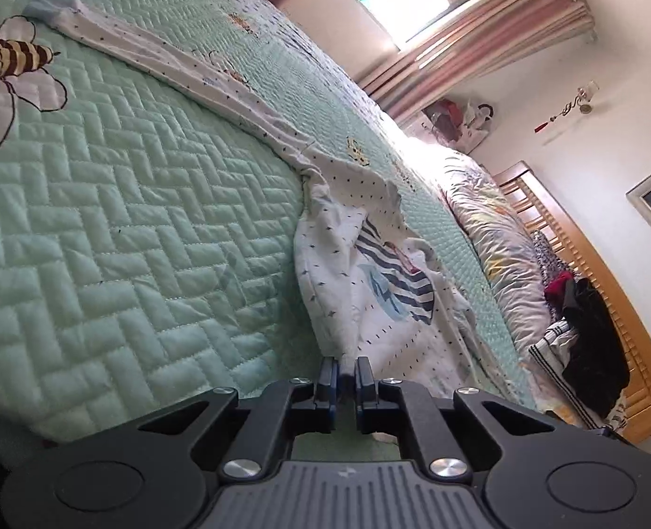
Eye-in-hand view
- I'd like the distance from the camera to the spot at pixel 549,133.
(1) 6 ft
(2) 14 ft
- (1) 6 ft
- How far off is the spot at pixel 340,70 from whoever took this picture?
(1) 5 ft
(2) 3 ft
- (1) 5 ft
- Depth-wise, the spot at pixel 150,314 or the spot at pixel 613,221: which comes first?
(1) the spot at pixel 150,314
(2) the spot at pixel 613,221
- (1) the spot at pixel 150,314
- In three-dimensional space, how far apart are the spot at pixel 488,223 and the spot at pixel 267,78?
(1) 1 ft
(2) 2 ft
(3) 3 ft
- (3) 3 ft
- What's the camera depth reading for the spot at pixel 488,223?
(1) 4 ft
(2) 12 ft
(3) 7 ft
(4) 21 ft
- (1) 4 ft
